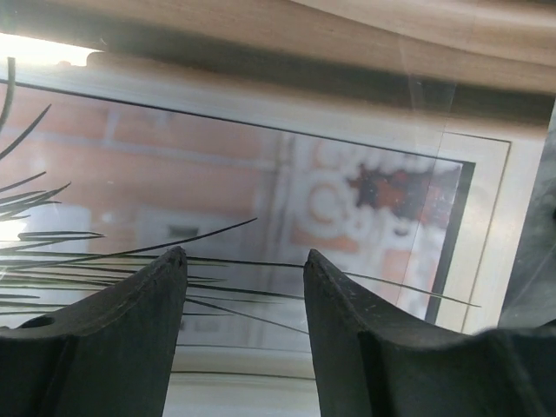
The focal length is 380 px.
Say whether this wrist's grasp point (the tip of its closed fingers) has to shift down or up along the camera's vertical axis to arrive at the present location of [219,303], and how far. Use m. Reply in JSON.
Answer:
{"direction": "down", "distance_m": 0.024}

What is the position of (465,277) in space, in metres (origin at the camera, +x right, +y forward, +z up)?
(0.097, 0.198, -0.036)

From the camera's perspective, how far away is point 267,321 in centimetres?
17.5

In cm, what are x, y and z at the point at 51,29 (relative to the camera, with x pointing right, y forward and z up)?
(-7.4, 11.8, 5.8)

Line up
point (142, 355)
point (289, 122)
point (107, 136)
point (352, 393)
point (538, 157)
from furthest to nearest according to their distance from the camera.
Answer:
point (538, 157) > point (289, 122) > point (107, 136) > point (142, 355) > point (352, 393)

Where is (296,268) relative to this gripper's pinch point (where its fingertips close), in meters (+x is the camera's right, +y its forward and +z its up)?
(0.022, 0.024, -0.009)

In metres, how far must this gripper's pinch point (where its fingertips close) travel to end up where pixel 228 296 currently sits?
0.029

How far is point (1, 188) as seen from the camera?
4.96 inches

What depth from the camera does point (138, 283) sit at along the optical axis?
0.101m

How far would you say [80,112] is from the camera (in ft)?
0.421

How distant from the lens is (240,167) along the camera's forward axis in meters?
0.153

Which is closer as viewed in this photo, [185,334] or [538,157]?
[185,334]

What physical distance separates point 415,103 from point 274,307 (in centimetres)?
11.1

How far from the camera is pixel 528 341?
0.113 feet

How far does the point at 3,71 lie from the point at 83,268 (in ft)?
0.244

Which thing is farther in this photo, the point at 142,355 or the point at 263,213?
the point at 263,213

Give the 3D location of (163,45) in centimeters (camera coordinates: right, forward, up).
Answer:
(-4.1, 13.2, 5.8)

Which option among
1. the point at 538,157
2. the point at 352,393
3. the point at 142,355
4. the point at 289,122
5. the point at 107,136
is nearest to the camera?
the point at 352,393

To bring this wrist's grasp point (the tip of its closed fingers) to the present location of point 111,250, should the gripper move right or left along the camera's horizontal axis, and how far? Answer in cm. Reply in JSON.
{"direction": "left", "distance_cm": 5.2}

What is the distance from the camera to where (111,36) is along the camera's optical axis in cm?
12.5

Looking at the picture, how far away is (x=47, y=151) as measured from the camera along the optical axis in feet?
0.420

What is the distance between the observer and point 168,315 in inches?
4.63

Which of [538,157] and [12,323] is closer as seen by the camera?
[12,323]

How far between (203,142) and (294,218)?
51 mm

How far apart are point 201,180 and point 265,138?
0.031 m

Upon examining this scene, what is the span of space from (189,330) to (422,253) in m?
0.117

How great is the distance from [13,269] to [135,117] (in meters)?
0.073
